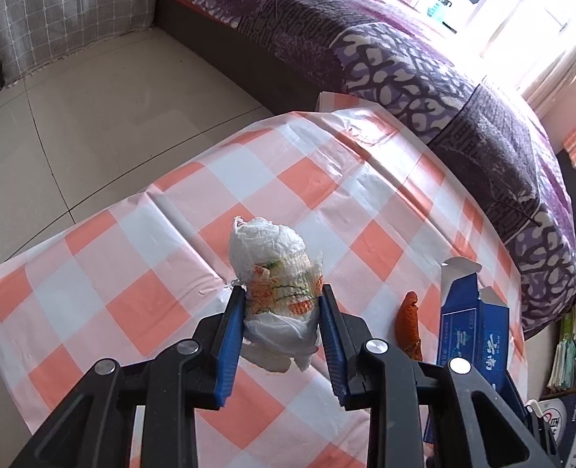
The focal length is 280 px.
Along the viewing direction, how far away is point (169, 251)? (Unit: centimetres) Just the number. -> 23
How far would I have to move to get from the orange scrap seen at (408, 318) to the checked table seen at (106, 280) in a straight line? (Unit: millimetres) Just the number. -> 291
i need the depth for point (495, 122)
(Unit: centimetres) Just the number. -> 47
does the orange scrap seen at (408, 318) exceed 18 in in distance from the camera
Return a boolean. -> False
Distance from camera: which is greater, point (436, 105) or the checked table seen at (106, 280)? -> point (436, 105)
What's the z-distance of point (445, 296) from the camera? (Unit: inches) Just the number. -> 8
